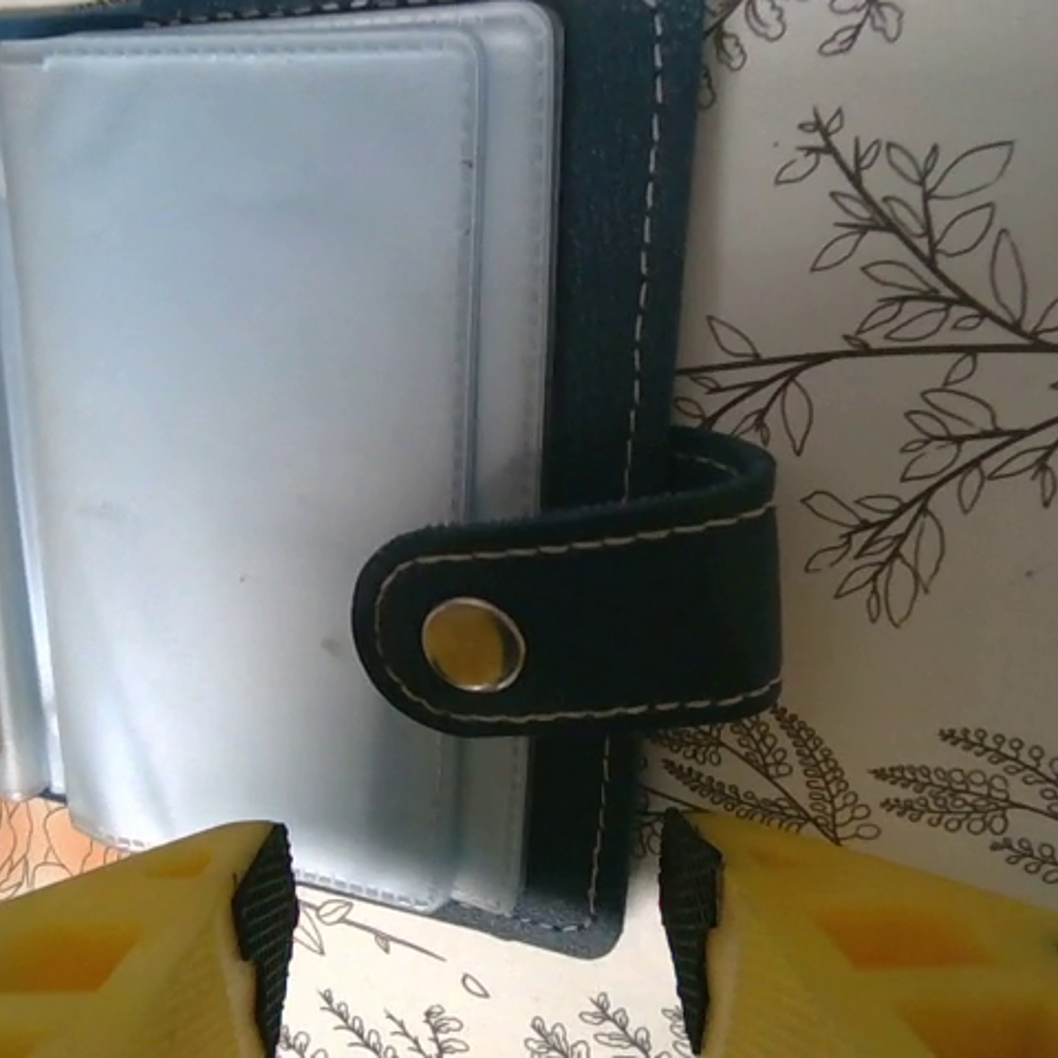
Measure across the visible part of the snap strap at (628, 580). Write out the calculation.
Real span ≈ 3.8 cm
Edge pixels: (356, 596), (776, 572)
Apparent span = √((776 − 356)² + (596 − 572)²) = 421 px
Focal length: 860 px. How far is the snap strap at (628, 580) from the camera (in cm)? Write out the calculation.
Depth = focal length × real span ÷ apparent span = 860 × 3.8 ÷ 421 = 7.8 cm
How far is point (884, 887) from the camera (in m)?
0.071
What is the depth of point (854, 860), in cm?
7.6
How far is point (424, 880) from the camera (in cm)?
10.7
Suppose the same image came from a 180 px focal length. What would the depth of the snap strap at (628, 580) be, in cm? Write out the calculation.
Depth = focal length × real span ÷ apparent span = 180 × 3.8 ÷ 421 = 1.6 cm
